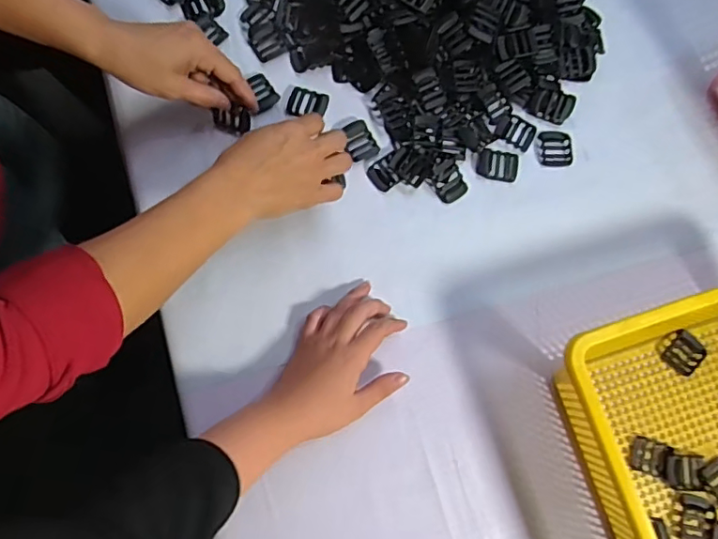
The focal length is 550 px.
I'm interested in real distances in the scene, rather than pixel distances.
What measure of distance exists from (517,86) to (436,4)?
11.1cm

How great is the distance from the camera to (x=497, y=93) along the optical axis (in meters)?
0.541

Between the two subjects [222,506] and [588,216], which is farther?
[588,216]

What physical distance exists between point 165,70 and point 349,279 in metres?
0.232

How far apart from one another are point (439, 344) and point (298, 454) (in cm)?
15.4

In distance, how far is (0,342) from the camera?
0.853ft

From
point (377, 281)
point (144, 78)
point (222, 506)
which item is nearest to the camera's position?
point (222, 506)

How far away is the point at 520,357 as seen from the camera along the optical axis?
0.496 m

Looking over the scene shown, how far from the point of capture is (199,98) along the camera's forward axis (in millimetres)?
476

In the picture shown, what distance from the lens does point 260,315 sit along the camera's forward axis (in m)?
0.486

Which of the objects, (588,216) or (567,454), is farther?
(588,216)

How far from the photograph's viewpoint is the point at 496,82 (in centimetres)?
53.9

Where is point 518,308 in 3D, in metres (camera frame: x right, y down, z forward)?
(0.146, 0.036, 0.507)

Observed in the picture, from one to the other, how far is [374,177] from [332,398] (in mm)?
212

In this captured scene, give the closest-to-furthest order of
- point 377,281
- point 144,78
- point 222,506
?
1. point 222,506
2. point 144,78
3. point 377,281

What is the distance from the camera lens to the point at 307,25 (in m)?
0.543

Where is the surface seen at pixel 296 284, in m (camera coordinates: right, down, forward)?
(-0.057, 0.014, 0.497)

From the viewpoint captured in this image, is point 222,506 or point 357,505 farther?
point 357,505

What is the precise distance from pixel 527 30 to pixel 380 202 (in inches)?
8.57

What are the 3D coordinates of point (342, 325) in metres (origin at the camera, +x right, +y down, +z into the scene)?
(-0.014, 0.047, 0.460)

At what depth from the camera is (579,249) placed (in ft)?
1.730

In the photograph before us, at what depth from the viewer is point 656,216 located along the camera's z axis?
1.750ft

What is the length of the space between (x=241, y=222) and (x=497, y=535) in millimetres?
327
